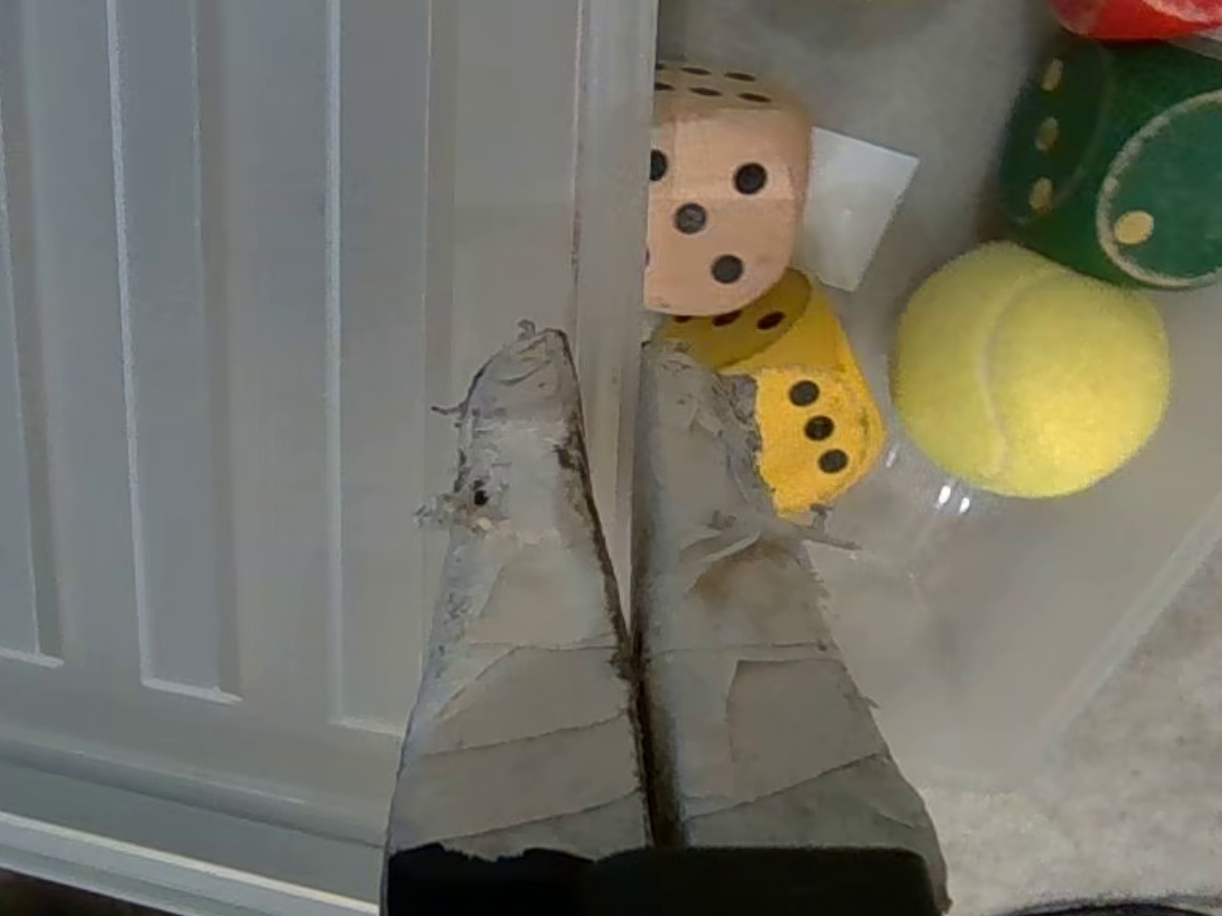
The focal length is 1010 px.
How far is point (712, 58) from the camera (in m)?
0.26
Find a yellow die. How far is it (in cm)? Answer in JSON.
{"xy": [818, 414], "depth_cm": 25.3}
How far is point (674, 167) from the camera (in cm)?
22.4
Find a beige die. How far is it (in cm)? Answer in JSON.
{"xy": [721, 186], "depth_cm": 22.6}
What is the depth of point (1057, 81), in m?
0.24
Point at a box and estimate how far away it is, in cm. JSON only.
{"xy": [996, 615], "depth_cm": 32.2}
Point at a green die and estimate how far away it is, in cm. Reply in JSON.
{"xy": [1160, 164], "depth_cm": 21.5}
